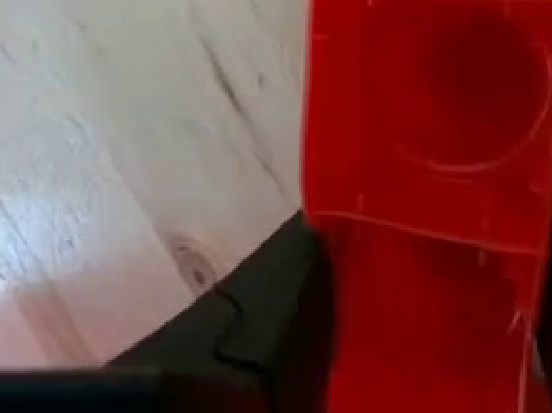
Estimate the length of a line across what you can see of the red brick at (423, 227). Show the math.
True size ~ 3.0 cm
Opposite edges: (308, 220), (547, 235)
Size in pixels = sqrt((547 - 308)**2 + (235 - 220)**2) = 239 px
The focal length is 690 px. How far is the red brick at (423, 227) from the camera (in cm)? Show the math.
Depth = focal length * true size / size in pixels = 690 * 3.0 / 239 = 8.7 cm
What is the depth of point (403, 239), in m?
0.09
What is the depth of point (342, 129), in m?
0.09
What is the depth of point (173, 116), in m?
0.13
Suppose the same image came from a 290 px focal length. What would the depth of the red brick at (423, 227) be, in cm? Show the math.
Depth = focal length * true size / size in pixels = 290 * 3.0 / 239 = 3.6 cm
